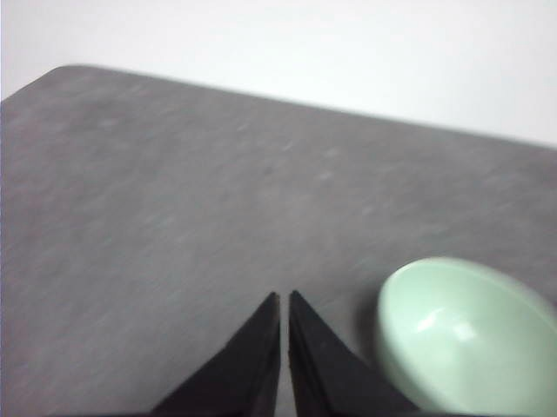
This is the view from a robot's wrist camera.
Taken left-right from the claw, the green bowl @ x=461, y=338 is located 137 millimeters right.
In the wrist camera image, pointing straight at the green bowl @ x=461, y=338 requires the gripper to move down.
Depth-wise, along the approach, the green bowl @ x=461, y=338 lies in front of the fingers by 150 millimeters.
